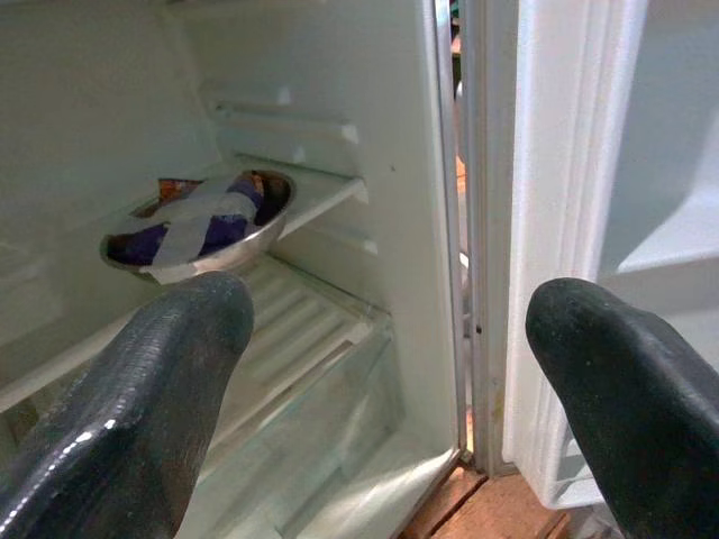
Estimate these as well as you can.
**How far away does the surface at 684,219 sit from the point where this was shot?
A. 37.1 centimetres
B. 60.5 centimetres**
A. 37.1 centimetres

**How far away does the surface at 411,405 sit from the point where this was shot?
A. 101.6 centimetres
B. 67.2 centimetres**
B. 67.2 centimetres

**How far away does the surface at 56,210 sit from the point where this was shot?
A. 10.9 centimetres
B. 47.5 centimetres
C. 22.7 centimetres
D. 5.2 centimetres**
B. 47.5 centimetres

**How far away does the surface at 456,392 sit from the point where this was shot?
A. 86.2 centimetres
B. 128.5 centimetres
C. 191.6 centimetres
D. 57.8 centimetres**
D. 57.8 centimetres

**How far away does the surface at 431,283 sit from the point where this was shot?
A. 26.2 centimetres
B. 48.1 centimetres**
B. 48.1 centimetres

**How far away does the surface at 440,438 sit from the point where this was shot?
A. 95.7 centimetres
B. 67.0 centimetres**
B. 67.0 centimetres

